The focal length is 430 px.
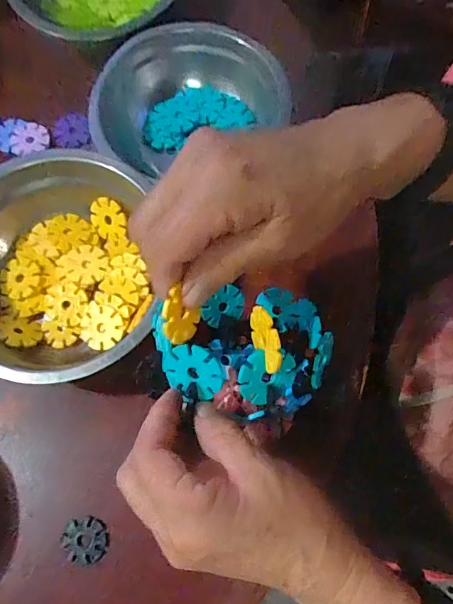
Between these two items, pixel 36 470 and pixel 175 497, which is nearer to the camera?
pixel 175 497

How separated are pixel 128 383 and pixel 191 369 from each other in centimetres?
11.8

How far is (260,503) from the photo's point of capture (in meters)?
0.172

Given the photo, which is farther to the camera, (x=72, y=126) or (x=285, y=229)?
(x=72, y=126)

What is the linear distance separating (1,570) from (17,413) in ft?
0.358

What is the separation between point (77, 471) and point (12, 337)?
4.19 inches

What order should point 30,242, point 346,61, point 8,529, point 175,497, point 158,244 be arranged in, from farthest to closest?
point 346,61
point 30,242
point 8,529
point 158,244
point 175,497

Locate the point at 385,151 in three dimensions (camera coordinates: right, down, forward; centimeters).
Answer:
(7.4, -6.6, 21.4)

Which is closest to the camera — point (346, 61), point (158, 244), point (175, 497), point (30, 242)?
point (175, 497)

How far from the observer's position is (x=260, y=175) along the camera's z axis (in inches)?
7.38

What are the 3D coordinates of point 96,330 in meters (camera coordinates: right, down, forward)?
(-0.094, 0.025, 0.319)

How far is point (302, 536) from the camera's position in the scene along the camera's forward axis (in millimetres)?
166

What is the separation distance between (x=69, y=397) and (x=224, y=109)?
26.2 cm

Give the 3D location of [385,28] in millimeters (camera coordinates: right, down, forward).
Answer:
(247, -402, 747)

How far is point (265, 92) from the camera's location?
1.226ft

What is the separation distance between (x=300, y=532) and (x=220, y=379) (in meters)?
0.084

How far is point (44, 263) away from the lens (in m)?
0.347

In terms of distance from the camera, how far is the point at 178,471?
7.07 inches

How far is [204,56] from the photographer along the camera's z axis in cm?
38.1

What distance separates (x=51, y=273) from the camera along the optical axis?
0.344 metres

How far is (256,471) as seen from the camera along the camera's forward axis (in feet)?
0.598

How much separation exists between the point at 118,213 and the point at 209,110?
11.8 centimetres

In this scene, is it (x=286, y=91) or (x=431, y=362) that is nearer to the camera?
(x=431, y=362)
